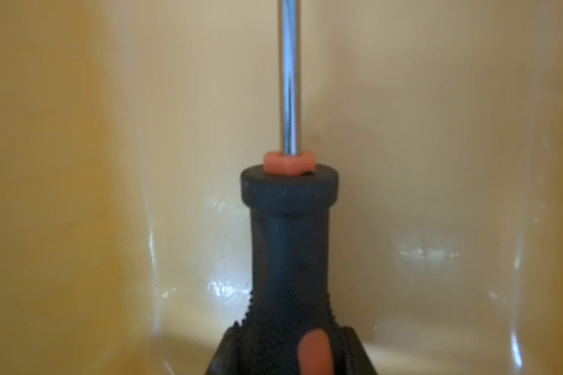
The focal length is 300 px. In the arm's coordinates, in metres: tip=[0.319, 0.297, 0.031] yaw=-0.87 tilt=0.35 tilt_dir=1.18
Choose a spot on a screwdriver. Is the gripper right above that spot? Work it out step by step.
Screwdriver: at (291, 372)
Spot straight below the gripper: (288, 339)
Gap right in the image ~ 0.005 m
Gap up in the image ~ 0.009 m, ignoring height (the point only appears below the landing spot because of the viewpoint)
Image right, in the arm's axes = (cos(yaw), sin(yaw)) = (cos(-0.87), sin(-0.87)) = (0.645, -0.764)
Image up, in the arm's axes = (-sin(yaw), cos(yaw)) = (0.764, 0.645)
Move = gap right * image right + gap up * image up = 0.005 * (0.645, -0.764) + 0.009 * (0.764, 0.645) = (0.010, 0.002) m
New position = tip + move = (0.319, 0.297) + (0.010, 0.002) = (0.329, 0.299) m
Length of the move = sqrt(0.010**2 + 0.002**2) = 0.010 m
Lined up (within 0.02 m)? 0.010 < 0.02, so yes
